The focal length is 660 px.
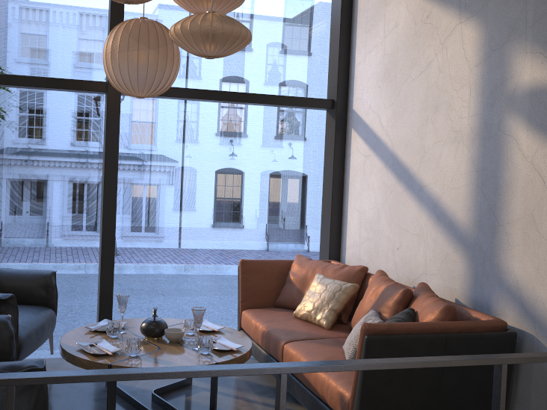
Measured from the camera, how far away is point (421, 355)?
3165 millimetres

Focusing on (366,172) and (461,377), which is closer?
(461,377)

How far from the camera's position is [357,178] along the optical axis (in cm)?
519

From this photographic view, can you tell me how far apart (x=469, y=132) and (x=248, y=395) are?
2.11 meters

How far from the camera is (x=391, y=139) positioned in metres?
4.69

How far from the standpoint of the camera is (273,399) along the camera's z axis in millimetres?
4194

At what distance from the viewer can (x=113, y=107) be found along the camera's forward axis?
4.81 metres

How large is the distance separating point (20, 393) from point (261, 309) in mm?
2416

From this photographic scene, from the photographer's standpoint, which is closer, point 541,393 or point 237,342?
point 541,393

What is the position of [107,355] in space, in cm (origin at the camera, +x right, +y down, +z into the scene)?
(-87, 79, 345)

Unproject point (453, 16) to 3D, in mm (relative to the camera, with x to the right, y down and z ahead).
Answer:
(1079, -1133, 3998)

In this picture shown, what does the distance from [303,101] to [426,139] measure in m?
1.35

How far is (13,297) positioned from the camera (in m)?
3.76

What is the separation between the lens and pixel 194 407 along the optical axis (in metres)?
3.97

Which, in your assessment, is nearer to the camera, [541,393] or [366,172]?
[541,393]

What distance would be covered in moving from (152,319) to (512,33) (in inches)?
99.1

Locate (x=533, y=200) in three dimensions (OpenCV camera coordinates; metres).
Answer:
(1.27, -0.02, 3.32)

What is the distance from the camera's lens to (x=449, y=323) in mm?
3237

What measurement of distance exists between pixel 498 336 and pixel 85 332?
2.29 meters

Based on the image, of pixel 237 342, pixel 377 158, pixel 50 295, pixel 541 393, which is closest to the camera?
pixel 541 393

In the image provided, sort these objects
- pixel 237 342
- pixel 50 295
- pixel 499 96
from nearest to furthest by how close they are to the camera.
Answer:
pixel 499 96 < pixel 237 342 < pixel 50 295

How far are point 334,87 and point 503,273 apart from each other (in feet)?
7.87

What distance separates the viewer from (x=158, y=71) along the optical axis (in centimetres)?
383
